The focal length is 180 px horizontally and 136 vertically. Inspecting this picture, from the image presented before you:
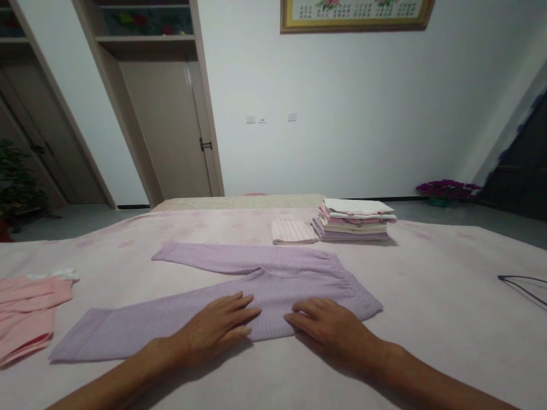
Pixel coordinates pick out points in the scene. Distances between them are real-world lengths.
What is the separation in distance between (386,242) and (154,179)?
221.7 centimetres

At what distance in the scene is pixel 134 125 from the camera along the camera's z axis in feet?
5.163

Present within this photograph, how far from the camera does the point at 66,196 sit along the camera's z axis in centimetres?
198.2

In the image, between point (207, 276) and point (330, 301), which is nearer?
point (330, 301)

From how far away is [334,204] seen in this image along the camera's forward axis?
59.8 cm

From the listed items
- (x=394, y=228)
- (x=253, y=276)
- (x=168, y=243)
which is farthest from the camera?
(x=394, y=228)

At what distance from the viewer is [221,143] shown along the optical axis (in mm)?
2923

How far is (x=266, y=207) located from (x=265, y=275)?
535 millimetres

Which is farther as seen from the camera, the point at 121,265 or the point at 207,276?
the point at 121,265

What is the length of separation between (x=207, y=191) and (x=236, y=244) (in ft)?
6.082

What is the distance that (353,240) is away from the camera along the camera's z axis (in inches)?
24.26

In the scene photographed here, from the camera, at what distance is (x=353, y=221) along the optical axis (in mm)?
575

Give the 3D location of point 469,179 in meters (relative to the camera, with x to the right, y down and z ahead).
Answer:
(2.219, -0.396, 2.236)

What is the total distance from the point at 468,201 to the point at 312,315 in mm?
2843

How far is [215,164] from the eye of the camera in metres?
1.870

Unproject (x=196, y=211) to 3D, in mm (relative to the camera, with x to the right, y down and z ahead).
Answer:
(-401, 42, 884)

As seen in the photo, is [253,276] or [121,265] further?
[121,265]

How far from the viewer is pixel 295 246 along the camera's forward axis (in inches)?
23.01

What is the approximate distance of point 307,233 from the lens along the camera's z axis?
0.641 metres

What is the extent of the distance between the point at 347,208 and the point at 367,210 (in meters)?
0.057

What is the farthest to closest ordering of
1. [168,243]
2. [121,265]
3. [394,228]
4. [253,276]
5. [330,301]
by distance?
[394,228]
[168,243]
[121,265]
[253,276]
[330,301]

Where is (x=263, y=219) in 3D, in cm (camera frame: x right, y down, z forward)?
(-5.1, 8.5, 79.3)

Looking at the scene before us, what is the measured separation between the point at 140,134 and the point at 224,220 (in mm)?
1753
